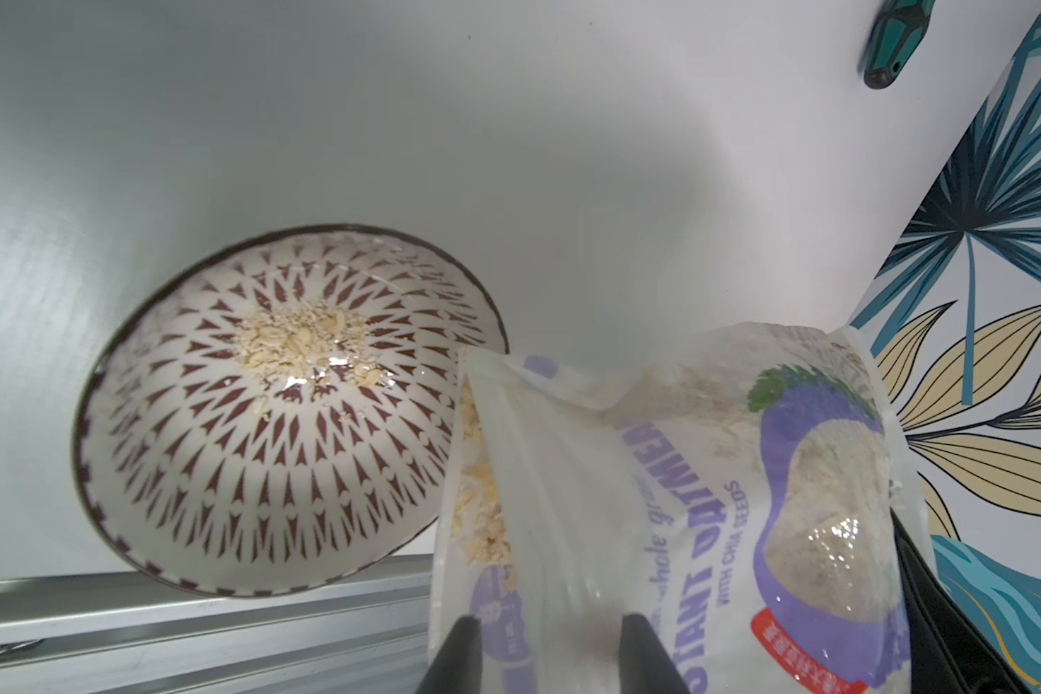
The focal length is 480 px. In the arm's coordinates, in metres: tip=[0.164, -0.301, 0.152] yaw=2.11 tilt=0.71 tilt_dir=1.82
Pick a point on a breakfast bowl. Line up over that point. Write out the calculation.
Breakfast bowl: pixel (215, 509)
Spot straight below the gripper: (548, 633)
Error right in the image ≈ -0.050 m
Error up in the image ≈ -0.024 m (as if seen from straight overhead; perspective puts the point's pixel above the landing spot)
Image right, in the arm's axes = (cos(yaw), sin(yaw)) = (cos(2.11), sin(2.11)) = (-0.513, 0.858)
Image up, in the arm's axes = (-sin(yaw), cos(yaw)) = (-0.858, -0.513)
Move = error right × image right + error up × image up = -0.050 × (-0.513, 0.858) + (-0.024) × (-0.858, -0.513) = (0.046, -0.031) m
New position = tip + move = (0.164, -0.301) + (0.046, -0.031) = (0.210, -0.332) m
Length of the move = √(0.046² + (-0.031)²) = 0.055 m
Lined up already (within 0.02 m)? 0.055 ≥ 0.02, so no
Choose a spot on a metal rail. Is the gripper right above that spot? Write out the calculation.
Metal rail: pixel (126, 626)
Spot straight below the gripper: (548, 633)
Error right in the image ≈ -0.100 m
Error up in the image ≈ -0.091 m
Image right, in the arm's axes = (cos(yaw), sin(yaw)) = (cos(2.11), sin(2.11)) = (-0.513, 0.858)
Image up, in the arm's axes = (-sin(yaw), cos(yaw)) = (-0.858, -0.513)
Move = error right × image right + error up × image up = -0.100 × (-0.513, 0.858) + (-0.091) × (-0.858, -0.513) = (0.129, -0.039) m
New position = tip + move = (0.164, -0.301) + (0.129, -0.039) = (0.293, -0.340) m
Length of the move = √(0.129² + (-0.039)²) = 0.135 m
Lined up (within 0.02 m)? 0.135 ≥ 0.02, so no
